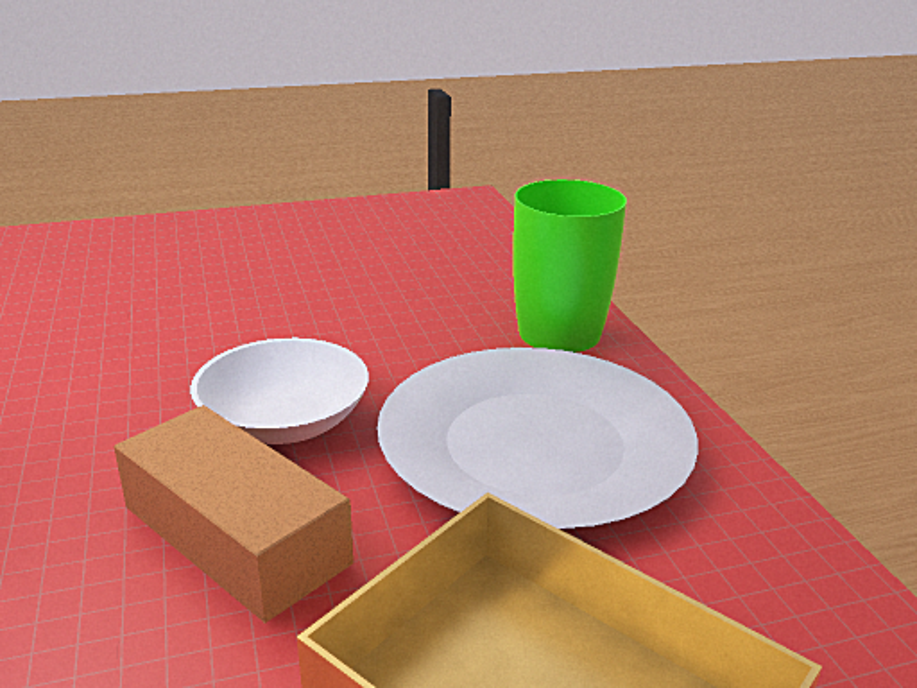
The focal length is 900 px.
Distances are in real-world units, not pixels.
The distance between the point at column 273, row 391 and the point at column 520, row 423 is 143 millimeters.
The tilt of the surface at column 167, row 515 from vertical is 0 deg.
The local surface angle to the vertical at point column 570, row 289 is 4 deg.
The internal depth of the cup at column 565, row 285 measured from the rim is 90 millimeters.
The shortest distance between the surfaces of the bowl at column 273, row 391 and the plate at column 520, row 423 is 13 millimeters.
